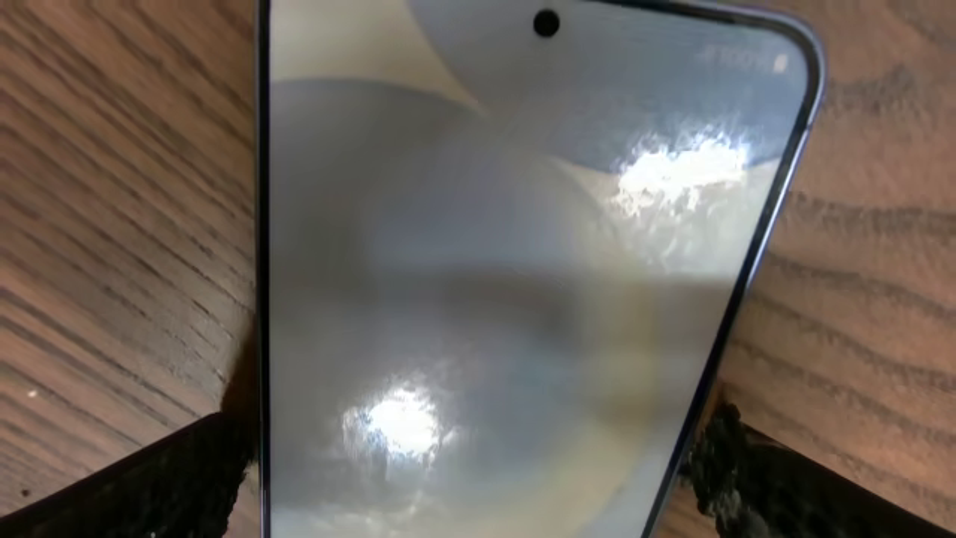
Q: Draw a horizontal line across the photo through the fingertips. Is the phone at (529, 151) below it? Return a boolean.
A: false
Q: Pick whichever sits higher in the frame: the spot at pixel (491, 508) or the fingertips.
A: the fingertips
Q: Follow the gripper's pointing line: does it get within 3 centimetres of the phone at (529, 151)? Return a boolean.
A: false
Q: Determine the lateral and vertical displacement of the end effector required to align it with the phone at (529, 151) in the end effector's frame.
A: right by 0.9 centimetres / up by 5.5 centimetres
